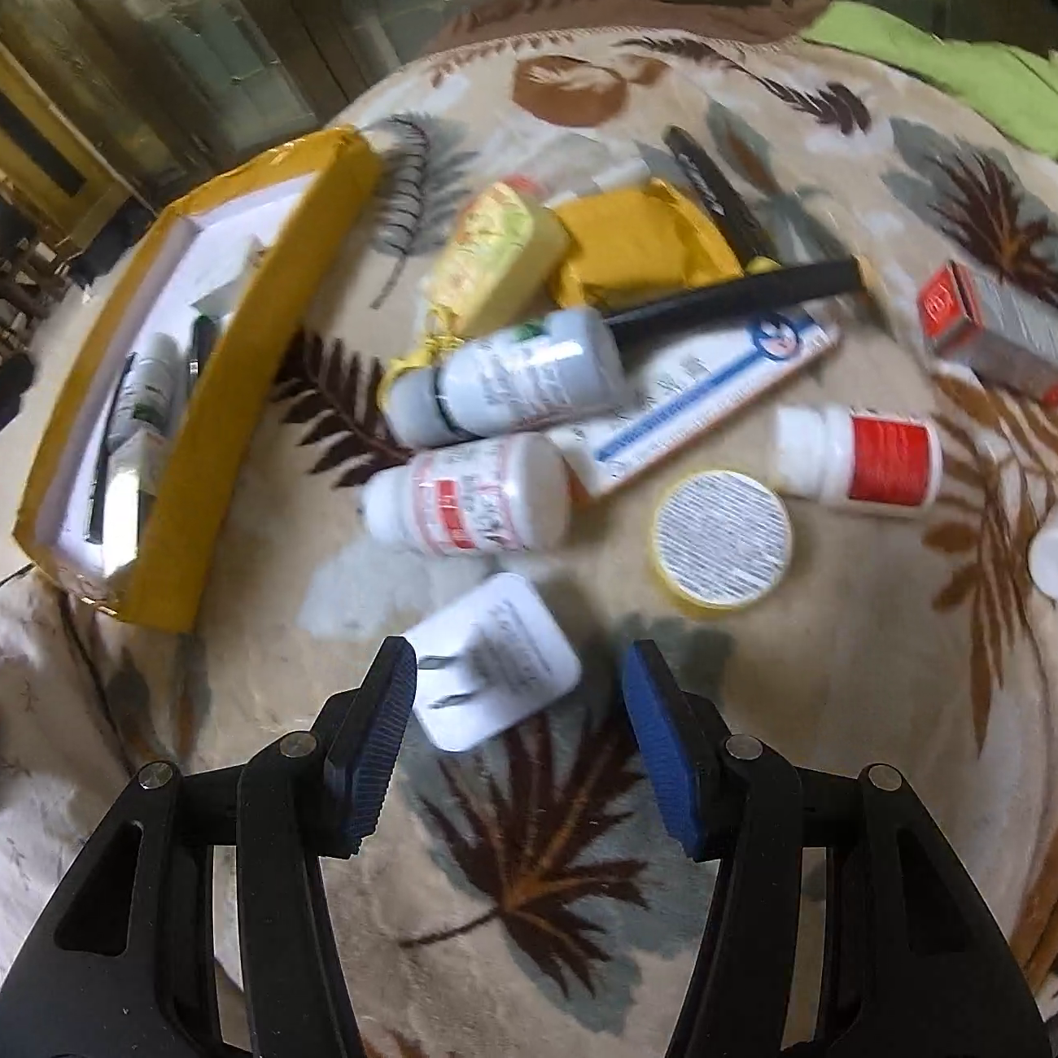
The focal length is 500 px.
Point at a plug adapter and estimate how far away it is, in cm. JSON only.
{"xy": [495, 672], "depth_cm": 13.7}
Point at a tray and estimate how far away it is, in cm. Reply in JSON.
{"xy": [198, 424], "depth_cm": 18.1}
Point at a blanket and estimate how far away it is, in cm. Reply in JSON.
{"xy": [653, 909], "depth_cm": 12.7}
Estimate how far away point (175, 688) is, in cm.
19.4
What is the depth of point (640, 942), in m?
0.123
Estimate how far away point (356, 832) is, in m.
0.070
